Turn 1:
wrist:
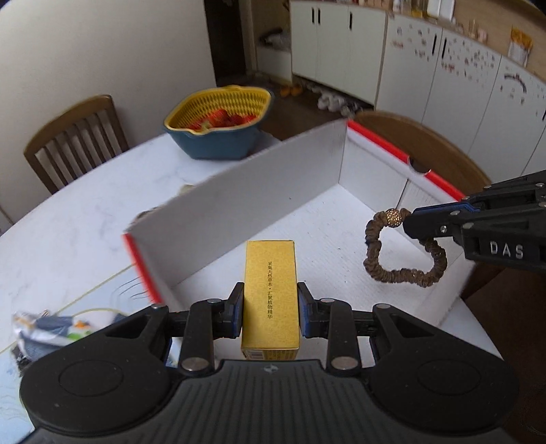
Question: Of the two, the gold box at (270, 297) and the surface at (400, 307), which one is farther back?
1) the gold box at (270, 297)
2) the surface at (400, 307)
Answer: 2)

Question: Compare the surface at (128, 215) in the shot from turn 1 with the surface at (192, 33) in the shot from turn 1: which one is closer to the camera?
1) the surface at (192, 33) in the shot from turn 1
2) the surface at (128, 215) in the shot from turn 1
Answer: 2)

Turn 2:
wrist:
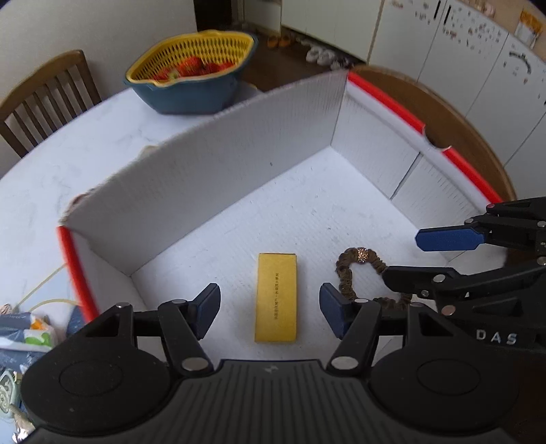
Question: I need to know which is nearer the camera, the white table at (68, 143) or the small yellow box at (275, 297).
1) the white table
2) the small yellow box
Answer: 2)

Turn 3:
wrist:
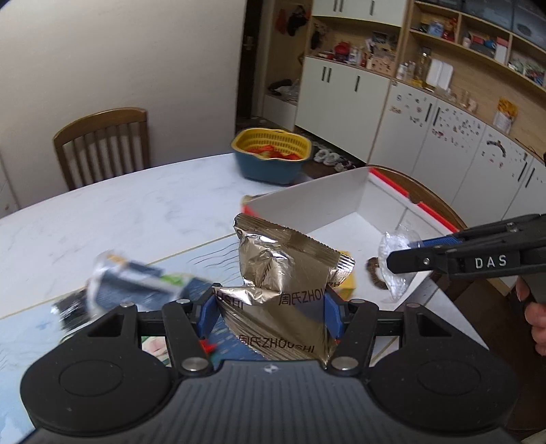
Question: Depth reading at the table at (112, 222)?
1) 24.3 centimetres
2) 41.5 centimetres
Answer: 2)

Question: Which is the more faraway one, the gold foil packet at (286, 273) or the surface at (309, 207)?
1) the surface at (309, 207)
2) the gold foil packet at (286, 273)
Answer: 1)

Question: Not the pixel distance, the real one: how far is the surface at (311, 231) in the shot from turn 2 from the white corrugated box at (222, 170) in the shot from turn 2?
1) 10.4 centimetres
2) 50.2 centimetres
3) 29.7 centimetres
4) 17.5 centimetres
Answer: 1)

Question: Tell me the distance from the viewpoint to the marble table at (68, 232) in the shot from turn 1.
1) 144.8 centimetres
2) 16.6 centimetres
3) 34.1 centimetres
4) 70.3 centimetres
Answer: 3)

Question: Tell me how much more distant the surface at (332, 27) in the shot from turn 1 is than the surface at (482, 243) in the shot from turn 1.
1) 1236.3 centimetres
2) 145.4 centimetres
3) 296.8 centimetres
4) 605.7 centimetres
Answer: 2)

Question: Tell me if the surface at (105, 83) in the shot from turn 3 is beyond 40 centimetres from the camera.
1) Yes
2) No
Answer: 1)

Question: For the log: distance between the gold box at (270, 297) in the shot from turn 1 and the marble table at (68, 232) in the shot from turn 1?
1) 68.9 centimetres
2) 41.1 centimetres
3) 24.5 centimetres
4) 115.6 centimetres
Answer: 2)

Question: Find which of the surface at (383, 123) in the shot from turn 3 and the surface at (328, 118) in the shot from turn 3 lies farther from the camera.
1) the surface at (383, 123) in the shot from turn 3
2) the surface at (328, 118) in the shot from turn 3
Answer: 2)

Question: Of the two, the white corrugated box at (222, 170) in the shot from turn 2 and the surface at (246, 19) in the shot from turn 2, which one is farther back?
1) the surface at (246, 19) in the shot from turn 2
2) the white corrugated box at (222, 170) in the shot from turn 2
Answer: 1)

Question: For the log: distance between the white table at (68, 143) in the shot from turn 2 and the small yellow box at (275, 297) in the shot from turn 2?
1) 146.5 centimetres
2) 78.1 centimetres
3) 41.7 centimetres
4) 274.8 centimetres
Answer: 3)

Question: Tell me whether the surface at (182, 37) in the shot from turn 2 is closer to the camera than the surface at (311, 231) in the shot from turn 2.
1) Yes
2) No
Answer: 2)

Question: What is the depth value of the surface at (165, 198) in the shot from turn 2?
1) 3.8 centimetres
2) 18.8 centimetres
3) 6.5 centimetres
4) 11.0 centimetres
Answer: 2)

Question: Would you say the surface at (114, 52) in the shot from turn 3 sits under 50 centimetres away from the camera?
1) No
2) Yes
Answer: 1)

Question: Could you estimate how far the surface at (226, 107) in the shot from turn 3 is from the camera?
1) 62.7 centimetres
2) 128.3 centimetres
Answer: 2)

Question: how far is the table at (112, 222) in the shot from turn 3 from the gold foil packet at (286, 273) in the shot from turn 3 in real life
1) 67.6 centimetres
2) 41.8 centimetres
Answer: 2)

